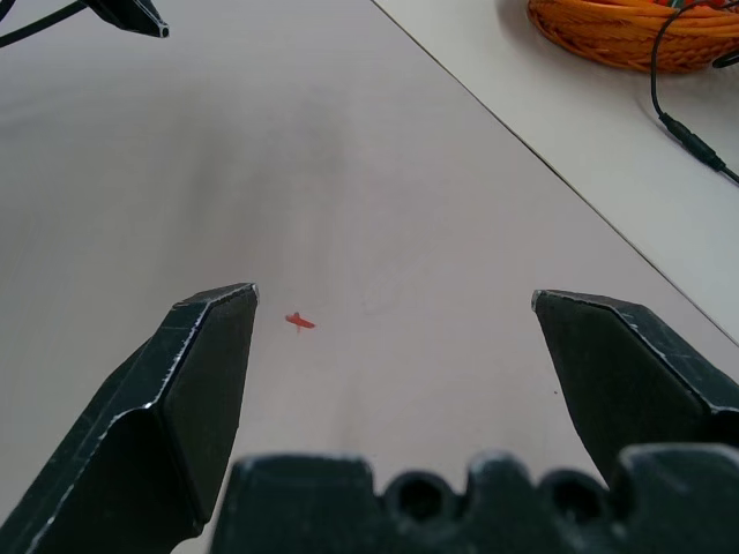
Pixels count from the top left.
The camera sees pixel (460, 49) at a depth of 0.419 m.
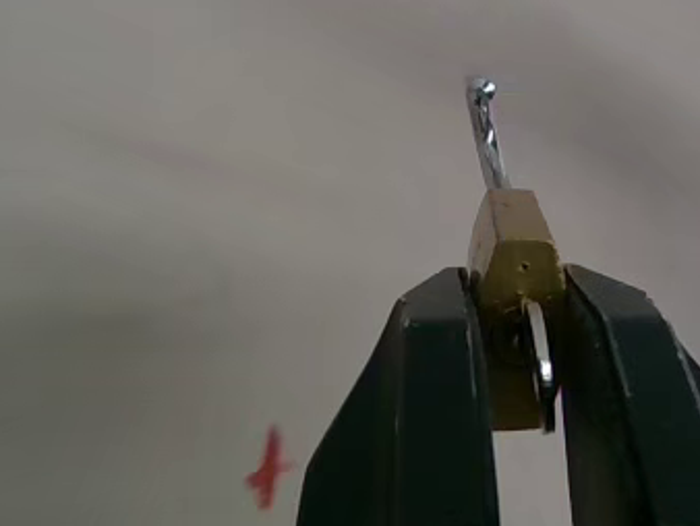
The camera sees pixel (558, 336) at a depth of 0.091 m.
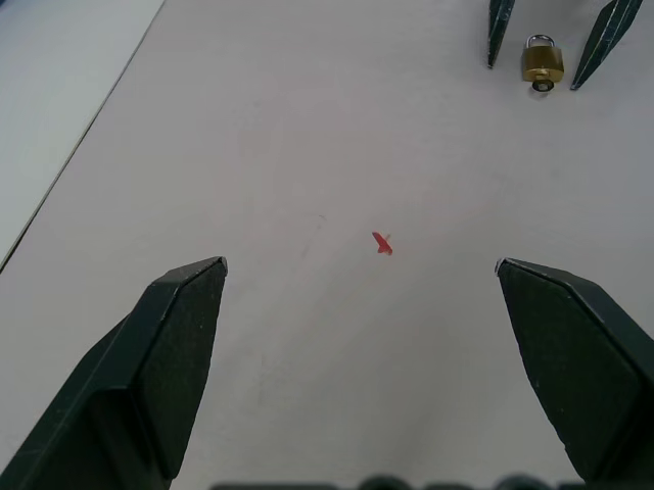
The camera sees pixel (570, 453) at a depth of 0.072 m.
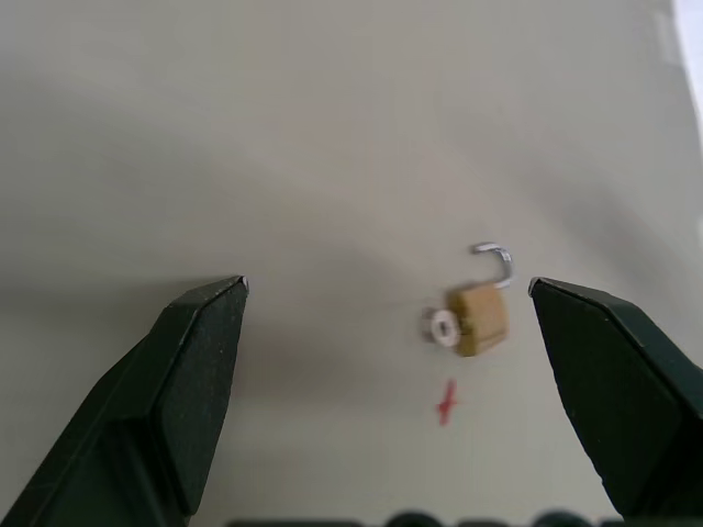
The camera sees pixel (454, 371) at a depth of 0.158 m.
